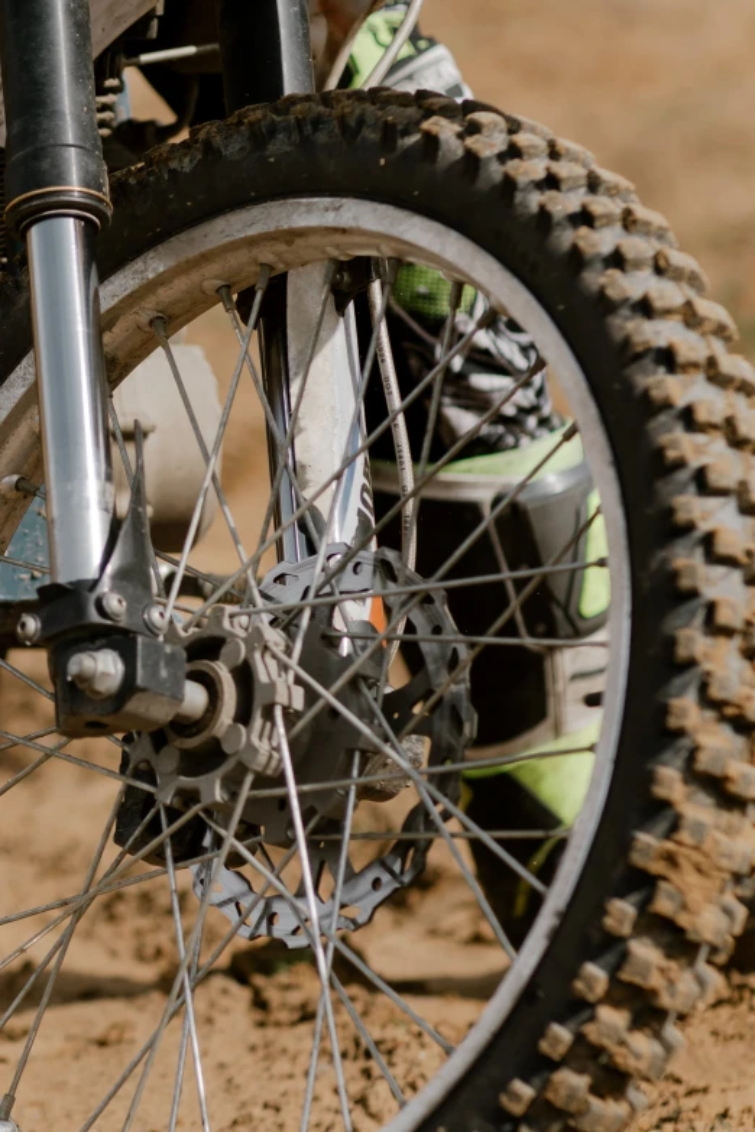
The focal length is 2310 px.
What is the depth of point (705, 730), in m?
1.07
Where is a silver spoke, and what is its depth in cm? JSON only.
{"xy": [217, 444], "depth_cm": 138.7}
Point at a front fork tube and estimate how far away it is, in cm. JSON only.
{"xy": [70, 395], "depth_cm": 120.7}
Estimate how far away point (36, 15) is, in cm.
122.6
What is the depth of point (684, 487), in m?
1.10
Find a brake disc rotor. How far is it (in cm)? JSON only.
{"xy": [318, 733], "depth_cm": 128.1}
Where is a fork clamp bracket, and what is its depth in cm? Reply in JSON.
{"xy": [113, 632], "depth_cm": 117.5}
